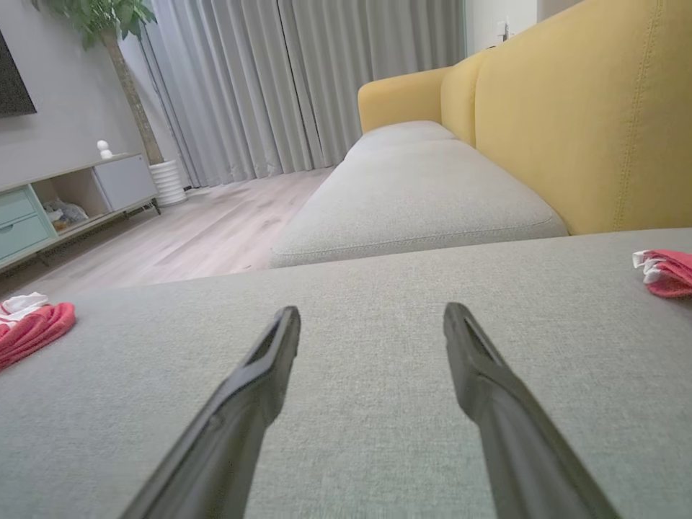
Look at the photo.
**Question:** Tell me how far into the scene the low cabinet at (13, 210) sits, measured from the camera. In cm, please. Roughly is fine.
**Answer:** 195 centimetres

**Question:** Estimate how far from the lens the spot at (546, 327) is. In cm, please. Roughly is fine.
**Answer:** 26 centimetres

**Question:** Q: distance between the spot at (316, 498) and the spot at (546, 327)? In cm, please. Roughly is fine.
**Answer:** 20 centimetres

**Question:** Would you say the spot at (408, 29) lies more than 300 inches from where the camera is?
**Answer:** no

